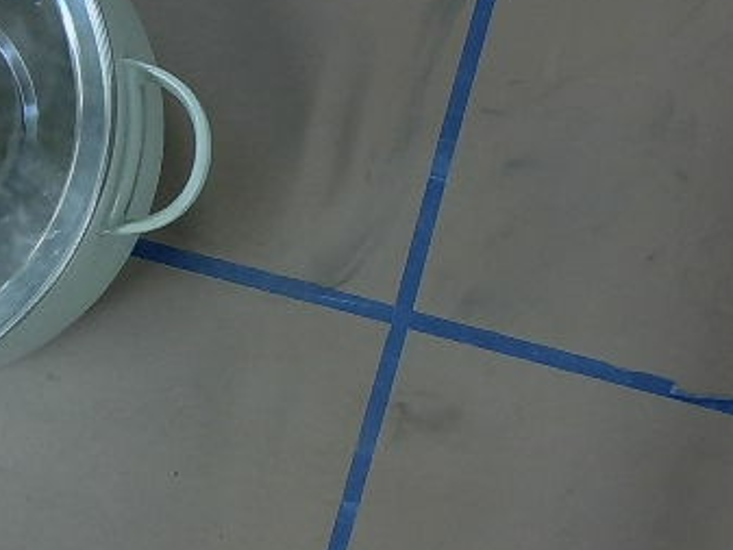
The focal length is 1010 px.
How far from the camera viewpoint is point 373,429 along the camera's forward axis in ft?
1.769

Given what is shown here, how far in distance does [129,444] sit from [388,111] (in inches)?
8.68

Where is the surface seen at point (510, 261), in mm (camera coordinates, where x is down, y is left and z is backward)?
(-7, -77, -539)

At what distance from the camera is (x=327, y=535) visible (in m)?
0.540

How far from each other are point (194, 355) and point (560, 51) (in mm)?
254

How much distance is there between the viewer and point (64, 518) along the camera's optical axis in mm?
532

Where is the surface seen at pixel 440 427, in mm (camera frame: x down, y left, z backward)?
(81, -39, -541)

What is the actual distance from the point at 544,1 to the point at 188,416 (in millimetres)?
291

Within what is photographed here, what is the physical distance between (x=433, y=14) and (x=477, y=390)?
0.203 meters

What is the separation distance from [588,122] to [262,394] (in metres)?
0.227

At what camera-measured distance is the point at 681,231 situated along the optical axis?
0.544m

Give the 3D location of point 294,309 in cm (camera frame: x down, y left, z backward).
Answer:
(1.8, 3.8, -53.4)

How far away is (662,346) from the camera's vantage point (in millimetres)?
546

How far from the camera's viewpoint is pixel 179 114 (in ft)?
1.720

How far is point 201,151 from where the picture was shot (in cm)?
41.3

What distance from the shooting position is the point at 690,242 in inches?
21.44

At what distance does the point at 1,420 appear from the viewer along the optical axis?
52.8 centimetres

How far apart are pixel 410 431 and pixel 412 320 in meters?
0.059
